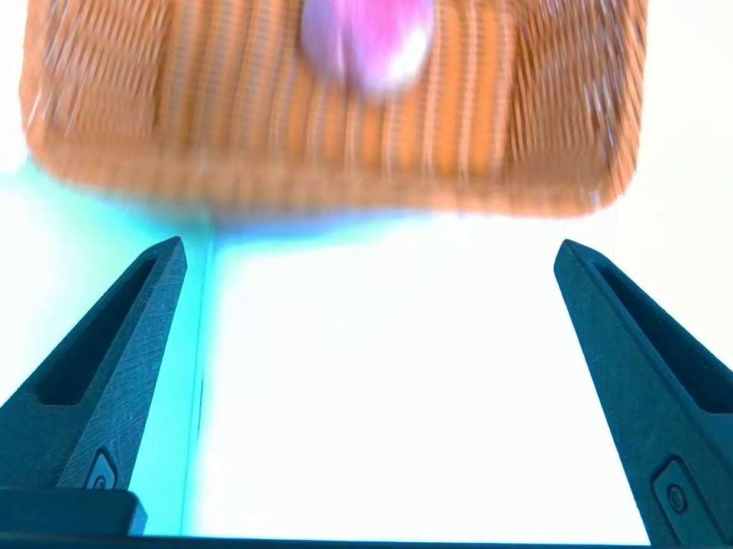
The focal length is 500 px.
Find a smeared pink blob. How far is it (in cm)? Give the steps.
Position in the image: (368, 38)
Opposite edges: (303, 48), (428, 48)
Span in pixels = 428 - 303 = 125 px
True span ≈ 8.0 cm
Distance from the camera = focal length * true span / span in pixels = 500 * 8.0 / 125 = 32.0 cm
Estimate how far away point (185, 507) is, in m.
0.31
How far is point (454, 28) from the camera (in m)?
0.32
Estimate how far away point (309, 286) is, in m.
0.32
